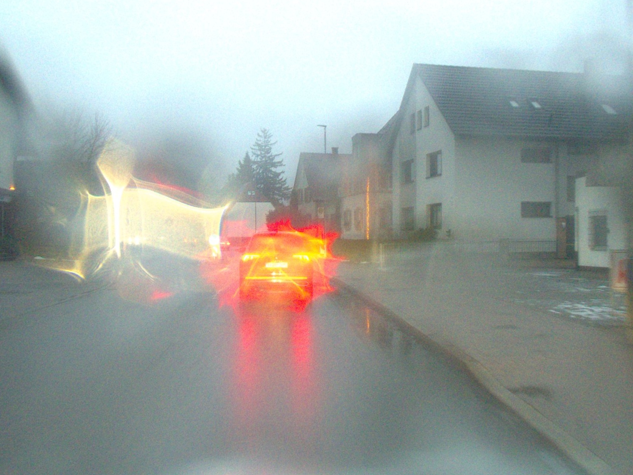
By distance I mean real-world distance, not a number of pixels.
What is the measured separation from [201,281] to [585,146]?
2262 centimetres

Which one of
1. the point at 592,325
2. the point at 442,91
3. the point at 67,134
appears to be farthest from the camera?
the point at 67,134

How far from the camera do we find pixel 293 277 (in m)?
15.4

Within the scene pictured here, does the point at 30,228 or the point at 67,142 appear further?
the point at 67,142

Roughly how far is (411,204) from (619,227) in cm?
1814

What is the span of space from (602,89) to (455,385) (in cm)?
3887

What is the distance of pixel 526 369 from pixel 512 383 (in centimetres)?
55

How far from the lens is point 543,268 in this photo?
31.1 meters

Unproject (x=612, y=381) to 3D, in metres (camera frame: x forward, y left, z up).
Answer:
(6.80, -3.00, -1.39)

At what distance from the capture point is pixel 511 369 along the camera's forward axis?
24.3ft

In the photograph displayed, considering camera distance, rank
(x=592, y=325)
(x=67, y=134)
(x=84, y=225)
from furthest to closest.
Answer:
(x=67, y=134)
(x=84, y=225)
(x=592, y=325)

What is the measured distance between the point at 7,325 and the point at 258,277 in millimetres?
5333

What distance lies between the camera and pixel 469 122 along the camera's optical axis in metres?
35.5

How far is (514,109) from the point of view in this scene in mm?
37151

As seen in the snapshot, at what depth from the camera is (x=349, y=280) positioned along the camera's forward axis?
2211 centimetres

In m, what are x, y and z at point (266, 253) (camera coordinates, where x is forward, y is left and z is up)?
(15.46, 1.15, -0.35)

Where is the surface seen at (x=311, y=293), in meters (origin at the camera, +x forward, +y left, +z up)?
(15.50, 0.12, -1.23)

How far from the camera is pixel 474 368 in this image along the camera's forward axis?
7.66 meters

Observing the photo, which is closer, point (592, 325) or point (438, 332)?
point (438, 332)

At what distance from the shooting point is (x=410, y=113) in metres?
42.1

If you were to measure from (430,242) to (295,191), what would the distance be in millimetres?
41222

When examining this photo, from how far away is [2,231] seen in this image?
39886mm

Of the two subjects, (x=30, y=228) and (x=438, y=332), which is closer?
(x=438, y=332)
